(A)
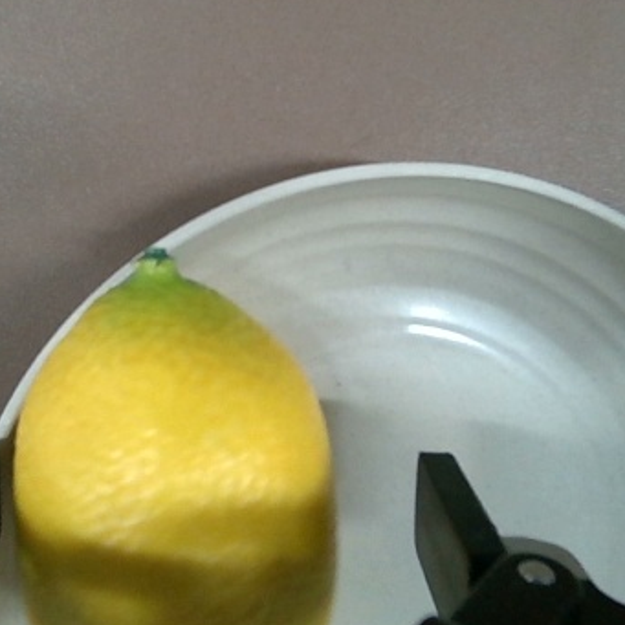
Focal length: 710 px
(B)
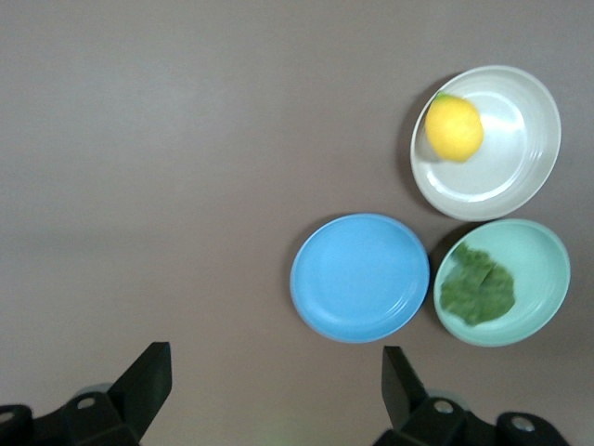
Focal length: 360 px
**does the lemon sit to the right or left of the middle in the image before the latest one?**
Left.

